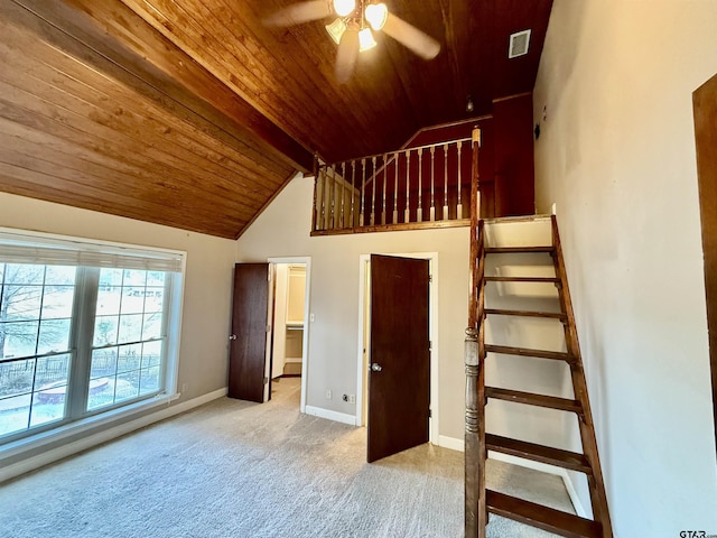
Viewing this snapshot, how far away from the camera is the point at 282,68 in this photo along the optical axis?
9.40 feet

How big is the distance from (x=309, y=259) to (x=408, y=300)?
1.60 m

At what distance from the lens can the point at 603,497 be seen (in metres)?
1.50

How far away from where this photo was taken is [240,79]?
2686 millimetres

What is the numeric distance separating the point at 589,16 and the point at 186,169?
12.2ft

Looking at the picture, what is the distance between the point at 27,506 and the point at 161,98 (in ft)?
11.1

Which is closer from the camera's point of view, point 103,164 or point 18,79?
point 18,79

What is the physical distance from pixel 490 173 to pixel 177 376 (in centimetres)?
537

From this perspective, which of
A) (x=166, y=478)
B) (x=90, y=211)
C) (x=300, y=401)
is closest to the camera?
(x=166, y=478)

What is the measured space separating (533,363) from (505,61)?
3434 millimetres

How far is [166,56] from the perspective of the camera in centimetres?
217

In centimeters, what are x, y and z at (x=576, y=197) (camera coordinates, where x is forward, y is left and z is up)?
(217, -161, 53)

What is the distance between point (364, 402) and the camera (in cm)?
371

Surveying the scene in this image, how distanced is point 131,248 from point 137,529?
8.95ft

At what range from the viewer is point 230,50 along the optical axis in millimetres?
2459

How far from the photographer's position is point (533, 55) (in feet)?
11.0

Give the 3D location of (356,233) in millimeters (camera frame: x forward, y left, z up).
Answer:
(3848, 22, 463)

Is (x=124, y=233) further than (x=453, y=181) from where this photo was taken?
No

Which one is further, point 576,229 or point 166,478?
point 166,478

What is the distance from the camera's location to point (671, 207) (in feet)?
3.50

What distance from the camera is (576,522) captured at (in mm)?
1491

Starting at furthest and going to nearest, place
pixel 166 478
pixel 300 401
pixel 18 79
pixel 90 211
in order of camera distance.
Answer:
pixel 300 401
pixel 90 211
pixel 166 478
pixel 18 79

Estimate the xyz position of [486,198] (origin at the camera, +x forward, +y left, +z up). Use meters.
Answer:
(4.52, -1.98, 1.08)
